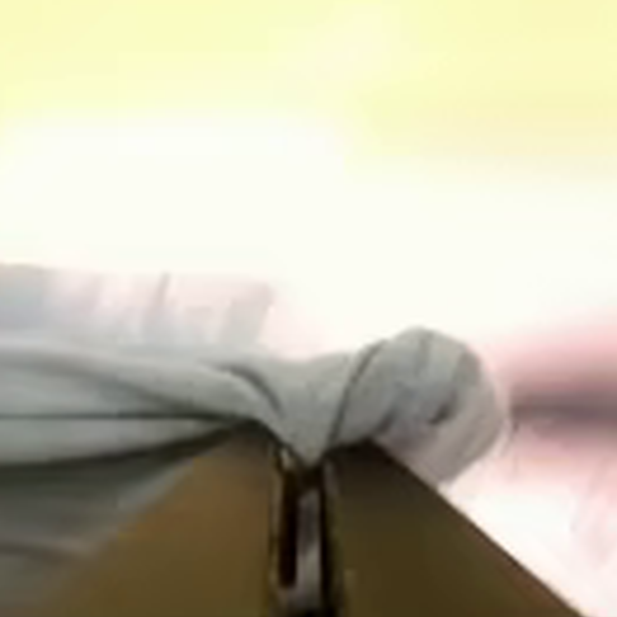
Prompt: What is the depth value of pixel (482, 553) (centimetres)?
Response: I'd say 13.2 cm.

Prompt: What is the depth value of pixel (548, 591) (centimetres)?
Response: I'd say 12.7 cm.

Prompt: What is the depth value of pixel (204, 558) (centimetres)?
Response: I'd say 13.2 cm.

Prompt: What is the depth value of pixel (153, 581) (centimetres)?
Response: I'd say 12.8 cm.

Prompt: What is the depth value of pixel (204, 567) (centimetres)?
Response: I'd say 13.1 cm.

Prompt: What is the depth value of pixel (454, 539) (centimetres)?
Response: I'd say 14.2 cm.

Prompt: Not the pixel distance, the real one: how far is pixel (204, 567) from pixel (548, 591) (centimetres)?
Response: About 4.1 cm apart.

